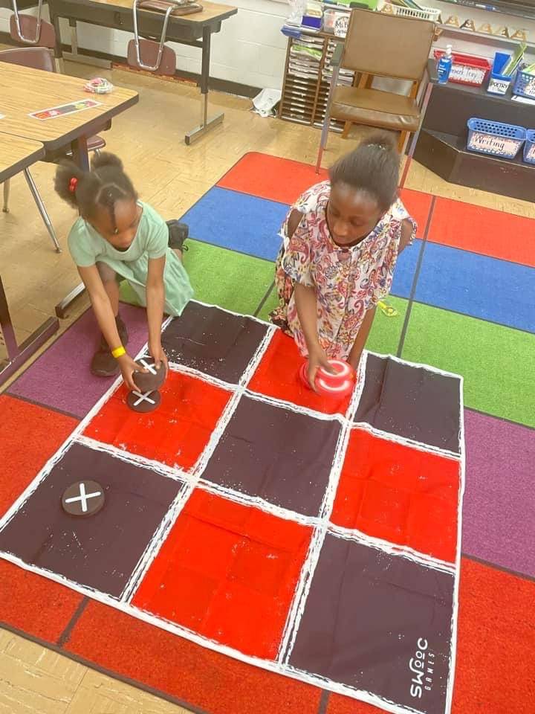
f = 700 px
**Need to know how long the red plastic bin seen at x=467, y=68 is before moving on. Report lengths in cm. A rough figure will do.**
I make the red plastic bin seen at x=467, y=68 about 30 cm.

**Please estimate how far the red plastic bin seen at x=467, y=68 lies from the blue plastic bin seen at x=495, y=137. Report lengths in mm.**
Straight line: 447 mm.

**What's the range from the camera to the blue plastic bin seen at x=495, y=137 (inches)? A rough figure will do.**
139 in from the camera.

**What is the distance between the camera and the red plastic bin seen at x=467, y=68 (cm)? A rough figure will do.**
368 cm, roughly.

